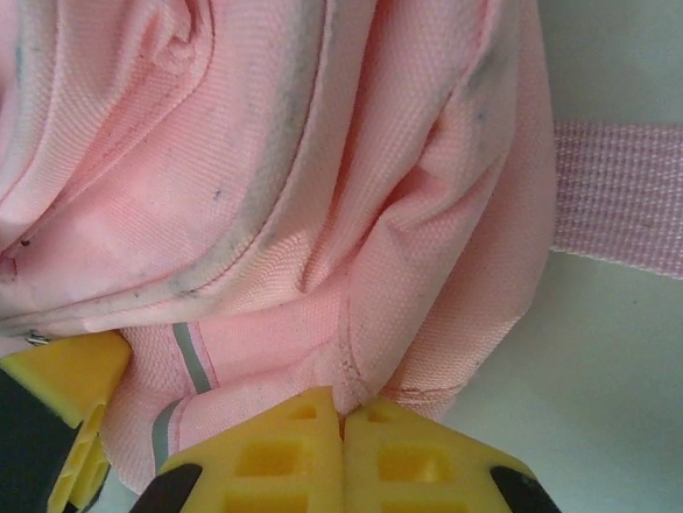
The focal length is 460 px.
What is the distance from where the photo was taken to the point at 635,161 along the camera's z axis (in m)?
0.084

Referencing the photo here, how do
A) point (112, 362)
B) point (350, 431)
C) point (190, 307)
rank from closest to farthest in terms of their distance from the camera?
point (350, 431), point (190, 307), point (112, 362)

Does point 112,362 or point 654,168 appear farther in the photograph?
point 112,362

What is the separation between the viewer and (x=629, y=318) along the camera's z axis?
0.084 m

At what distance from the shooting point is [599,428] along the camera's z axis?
9.0 cm

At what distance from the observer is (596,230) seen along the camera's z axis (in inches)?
3.58

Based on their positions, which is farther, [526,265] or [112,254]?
[112,254]

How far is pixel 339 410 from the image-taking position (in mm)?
82

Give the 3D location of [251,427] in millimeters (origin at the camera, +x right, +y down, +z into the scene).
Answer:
(-15, 28, 75)

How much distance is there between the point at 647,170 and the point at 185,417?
12.4 centimetres

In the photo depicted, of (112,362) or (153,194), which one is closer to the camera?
(153,194)

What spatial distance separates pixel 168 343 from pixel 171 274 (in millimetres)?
37

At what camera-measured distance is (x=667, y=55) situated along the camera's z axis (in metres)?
0.075

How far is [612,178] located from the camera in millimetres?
87

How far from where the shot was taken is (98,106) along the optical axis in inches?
3.63

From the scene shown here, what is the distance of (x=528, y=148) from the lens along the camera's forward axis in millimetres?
82

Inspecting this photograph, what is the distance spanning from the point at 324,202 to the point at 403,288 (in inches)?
0.85

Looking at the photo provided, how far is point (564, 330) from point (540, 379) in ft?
0.040

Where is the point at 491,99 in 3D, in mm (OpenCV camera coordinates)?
(23, -24, 70)

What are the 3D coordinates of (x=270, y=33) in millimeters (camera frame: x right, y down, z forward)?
(-11, -35, 71)

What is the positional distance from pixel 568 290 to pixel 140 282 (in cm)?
9.5

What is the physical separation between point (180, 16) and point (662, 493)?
125 millimetres

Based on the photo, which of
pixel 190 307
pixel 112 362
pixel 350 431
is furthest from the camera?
pixel 112 362
